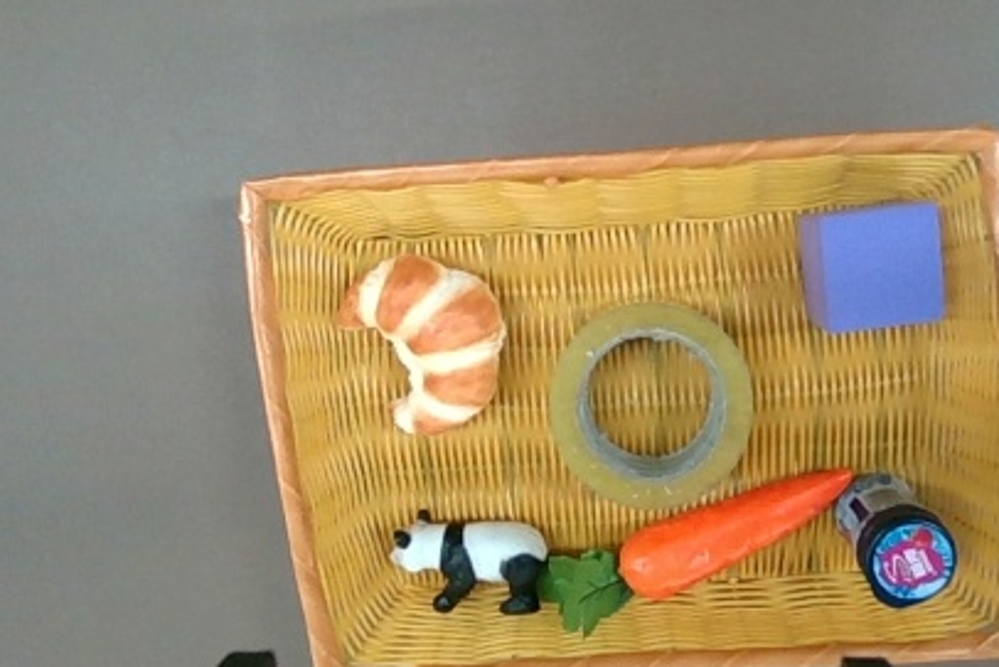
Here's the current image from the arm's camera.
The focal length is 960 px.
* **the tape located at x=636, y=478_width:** 11.0 centimeters
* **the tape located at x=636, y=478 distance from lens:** 52.9 centimeters
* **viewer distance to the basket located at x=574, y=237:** 54.9 centimeters
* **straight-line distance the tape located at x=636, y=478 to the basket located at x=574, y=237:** 14.2 centimeters
